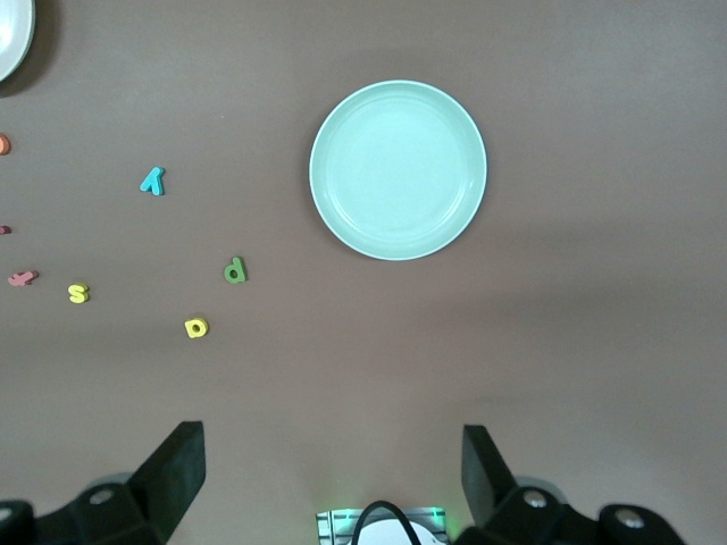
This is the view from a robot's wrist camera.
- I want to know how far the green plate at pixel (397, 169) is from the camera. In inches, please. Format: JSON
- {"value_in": 20.2}
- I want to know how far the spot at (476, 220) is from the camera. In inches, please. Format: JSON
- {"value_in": 21.1}
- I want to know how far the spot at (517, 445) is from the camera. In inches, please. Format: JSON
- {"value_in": 25.0}
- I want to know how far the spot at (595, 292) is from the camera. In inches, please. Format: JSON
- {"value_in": 22.1}
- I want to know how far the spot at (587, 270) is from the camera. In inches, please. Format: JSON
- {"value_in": 21.8}
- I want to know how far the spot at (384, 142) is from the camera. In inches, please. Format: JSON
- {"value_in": 19.8}
